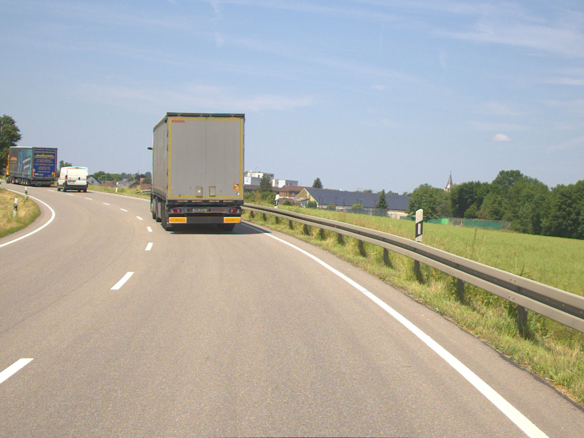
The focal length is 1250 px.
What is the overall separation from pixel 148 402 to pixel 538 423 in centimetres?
283

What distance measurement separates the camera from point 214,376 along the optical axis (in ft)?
34.2

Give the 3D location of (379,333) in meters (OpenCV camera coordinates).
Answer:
(0.96, 1.23, 13.59)

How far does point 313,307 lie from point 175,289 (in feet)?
10.4

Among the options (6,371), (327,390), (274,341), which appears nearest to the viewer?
(327,390)

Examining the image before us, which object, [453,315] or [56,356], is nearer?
[56,356]

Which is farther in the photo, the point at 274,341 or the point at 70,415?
the point at 274,341

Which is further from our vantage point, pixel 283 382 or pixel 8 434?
pixel 283 382

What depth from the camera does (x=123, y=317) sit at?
1515 cm

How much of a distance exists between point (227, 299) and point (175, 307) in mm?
1525

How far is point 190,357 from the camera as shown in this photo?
38.1 feet

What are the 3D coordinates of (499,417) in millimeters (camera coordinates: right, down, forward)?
(1424, 1348, 8553)

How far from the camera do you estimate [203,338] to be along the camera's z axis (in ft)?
42.5

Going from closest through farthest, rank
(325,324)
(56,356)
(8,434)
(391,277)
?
(8,434) < (56,356) < (325,324) < (391,277)

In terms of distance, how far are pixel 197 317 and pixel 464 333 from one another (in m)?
3.46

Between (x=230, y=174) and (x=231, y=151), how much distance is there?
725 millimetres

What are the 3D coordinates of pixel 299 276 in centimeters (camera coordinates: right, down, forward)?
(13, 101, 2235)

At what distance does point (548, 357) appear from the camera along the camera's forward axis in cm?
1148

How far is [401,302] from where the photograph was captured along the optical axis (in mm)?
17328

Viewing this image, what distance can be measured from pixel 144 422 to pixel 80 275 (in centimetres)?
1417

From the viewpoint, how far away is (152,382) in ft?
33.0

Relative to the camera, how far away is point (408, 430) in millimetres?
7982

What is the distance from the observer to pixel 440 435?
311 inches
